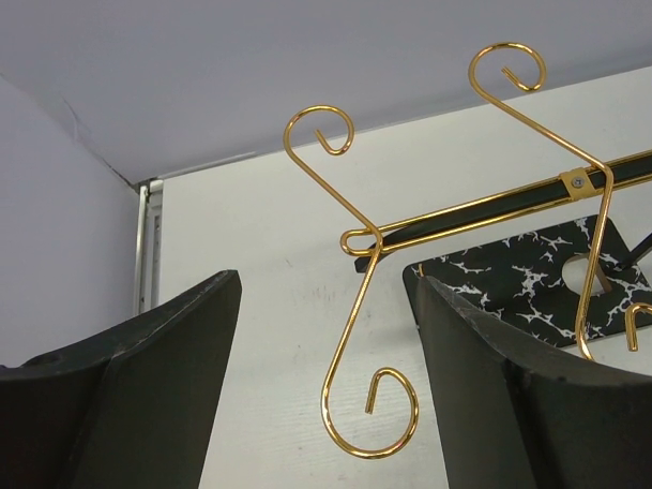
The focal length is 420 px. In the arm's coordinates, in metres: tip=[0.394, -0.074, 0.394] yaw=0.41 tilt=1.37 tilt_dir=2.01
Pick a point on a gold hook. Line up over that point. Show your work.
Gold hook: at (603, 215)
Spot straight below the gripper: (391, 402)
Offset right in the image ~ 0.147 m
Offset up in the image ~ 0.075 m
Image right, in the arm's axes = (cos(yaw), sin(yaw)) = (cos(0.41), sin(0.41)) = (0.917, 0.399)
Image up, in the arm's axes = (-sin(yaw), cos(yaw)) = (-0.399, 0.917)
Move = offset right * image right + offset up * image up = 0.147 * (0.917, 0.399) + 0.075 * (-0.399, 0.917) = (0.105, 0.127) m
New position = tip + move = (0.394, -0.074) + (0.105, 0.127) = (0.499, 0.053) m
Length of the move = sqrt(0.105**2 + 0.127**2) = 0.165 m
Lined up before moving (within 0.02 m)? 0.165 >= 0.02, so no
